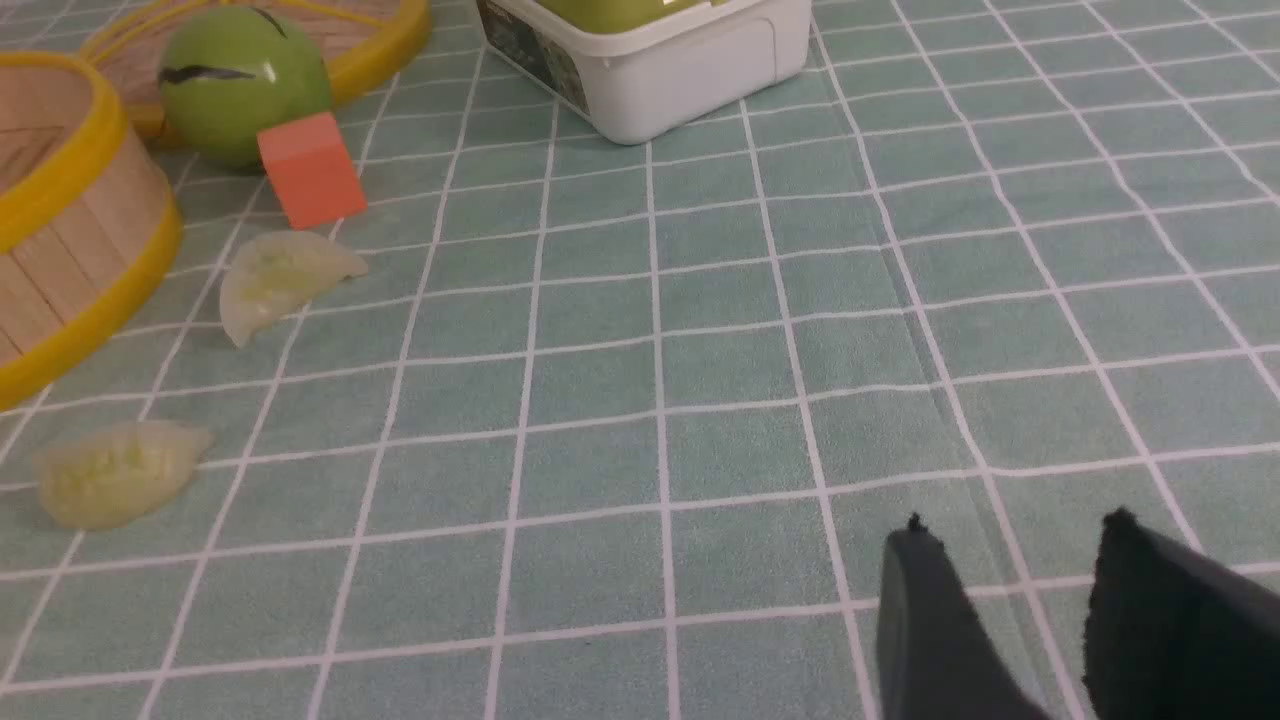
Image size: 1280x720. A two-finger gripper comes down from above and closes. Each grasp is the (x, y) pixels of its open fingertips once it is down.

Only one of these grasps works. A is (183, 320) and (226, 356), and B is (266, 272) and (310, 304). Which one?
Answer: B

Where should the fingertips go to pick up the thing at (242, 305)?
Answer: [[202, 299], [397, 272]]

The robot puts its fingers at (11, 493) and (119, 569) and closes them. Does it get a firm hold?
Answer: No

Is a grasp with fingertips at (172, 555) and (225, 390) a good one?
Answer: No

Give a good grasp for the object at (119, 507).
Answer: [[118, 419], [126, 559]]

